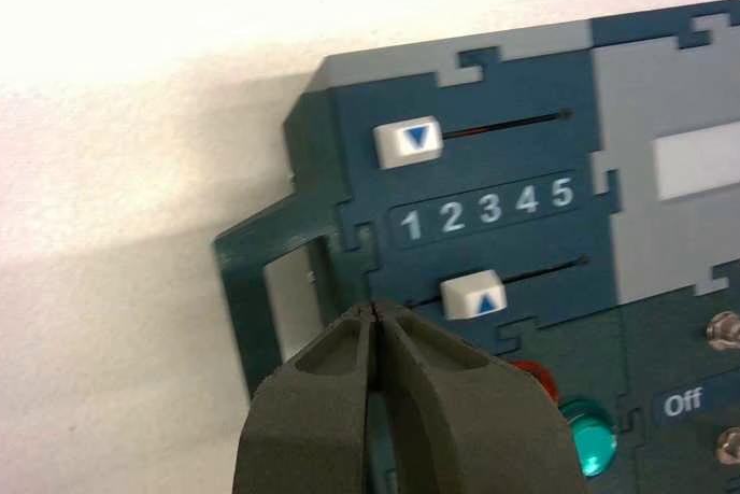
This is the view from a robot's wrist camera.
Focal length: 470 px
1. Edge to edge, how wide is the bottom slider at pixel x=474, y=295? (in millimeters)
roughly 15 millimetres
2. depth of the bottom slider at pixel x=474, y=295
(in millimeters)
Close to 155 millimetres.
3. Quick question, how long is the bottom slider at pixel x=474, y=295? (in millimeters)
Estimated 21 millimetres.
